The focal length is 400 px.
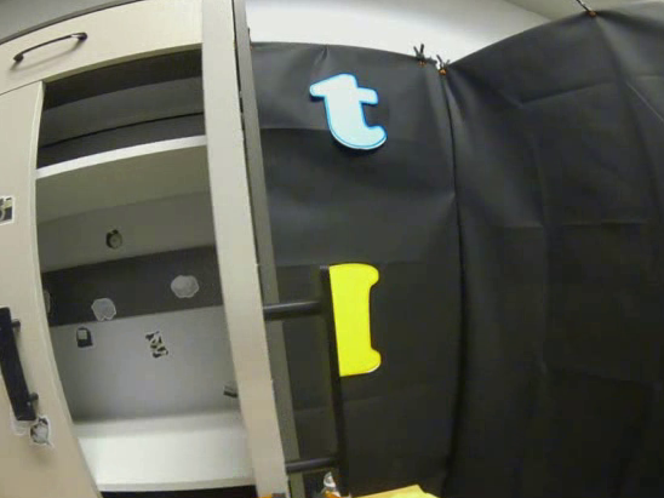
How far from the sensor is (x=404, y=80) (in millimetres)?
1111

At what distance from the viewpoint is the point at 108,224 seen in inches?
25.13

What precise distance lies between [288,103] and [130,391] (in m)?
0.89

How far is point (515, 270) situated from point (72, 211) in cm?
99.1

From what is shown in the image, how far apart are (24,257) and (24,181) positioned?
0.10 metres

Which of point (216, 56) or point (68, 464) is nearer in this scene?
point (216, 56)

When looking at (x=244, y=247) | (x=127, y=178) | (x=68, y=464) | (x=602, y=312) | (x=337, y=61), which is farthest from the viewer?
(x=337, y=61)

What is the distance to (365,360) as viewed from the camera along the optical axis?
3.045ft

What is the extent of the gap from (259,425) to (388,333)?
0.85 metres

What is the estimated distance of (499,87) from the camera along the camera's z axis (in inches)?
36.84

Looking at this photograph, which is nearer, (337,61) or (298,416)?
(298,416)

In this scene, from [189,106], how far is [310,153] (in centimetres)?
38.8

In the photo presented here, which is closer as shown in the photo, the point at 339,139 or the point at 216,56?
the point at 216,56

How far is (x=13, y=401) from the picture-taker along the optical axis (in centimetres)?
28.3

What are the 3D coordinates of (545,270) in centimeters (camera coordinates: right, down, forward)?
(50.8, 3.4, 82.4)

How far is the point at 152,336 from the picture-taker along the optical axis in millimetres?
637

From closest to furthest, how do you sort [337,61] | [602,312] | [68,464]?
[68,464] < [602,312] < [337,61]

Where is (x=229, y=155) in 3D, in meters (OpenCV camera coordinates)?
(-0.041, -0.046, 0.155)

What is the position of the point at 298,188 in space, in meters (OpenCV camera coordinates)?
(-0.079, -0.172, 0.949)

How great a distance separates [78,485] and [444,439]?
1003 mm

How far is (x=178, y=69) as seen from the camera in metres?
0.48

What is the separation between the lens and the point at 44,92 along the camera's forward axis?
0.37 metres

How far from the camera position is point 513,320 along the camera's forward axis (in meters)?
0.89
